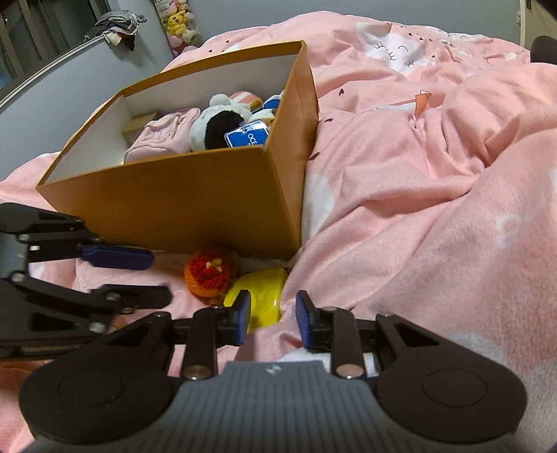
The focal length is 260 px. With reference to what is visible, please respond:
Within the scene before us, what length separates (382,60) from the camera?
0.338 metres

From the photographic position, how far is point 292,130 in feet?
0.547

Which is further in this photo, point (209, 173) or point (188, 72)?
point (188, 72)

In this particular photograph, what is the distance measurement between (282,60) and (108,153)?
0.261 meters

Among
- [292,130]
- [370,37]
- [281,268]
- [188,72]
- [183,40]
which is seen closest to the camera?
[292,130]

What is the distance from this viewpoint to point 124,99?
306 mm

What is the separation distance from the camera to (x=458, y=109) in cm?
14.7

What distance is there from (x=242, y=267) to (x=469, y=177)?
18.3 cm

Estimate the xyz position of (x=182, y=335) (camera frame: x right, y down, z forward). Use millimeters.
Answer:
(-34, 34, 88)

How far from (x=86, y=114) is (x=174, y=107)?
1.040 meters

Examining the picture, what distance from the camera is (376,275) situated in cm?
12.4

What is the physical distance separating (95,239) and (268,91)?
0.809 feet

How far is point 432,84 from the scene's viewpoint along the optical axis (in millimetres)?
251

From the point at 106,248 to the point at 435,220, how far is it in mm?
221

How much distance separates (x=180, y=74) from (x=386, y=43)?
37.5 cm

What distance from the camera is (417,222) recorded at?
13.1cm

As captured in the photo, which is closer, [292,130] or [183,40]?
[292,130]

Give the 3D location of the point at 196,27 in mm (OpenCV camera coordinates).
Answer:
(-465, -1303, 1124)

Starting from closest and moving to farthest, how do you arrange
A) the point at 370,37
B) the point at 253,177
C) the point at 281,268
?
the point at 253,177 → the point at 281,268 → the point at 370,37

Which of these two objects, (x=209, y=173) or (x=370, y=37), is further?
(x=370, y=37)

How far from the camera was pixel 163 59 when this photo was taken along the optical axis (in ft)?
3.866

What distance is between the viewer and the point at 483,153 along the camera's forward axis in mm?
133

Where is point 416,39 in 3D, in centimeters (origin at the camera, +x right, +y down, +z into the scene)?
(28.5, -40.8, 34.4)
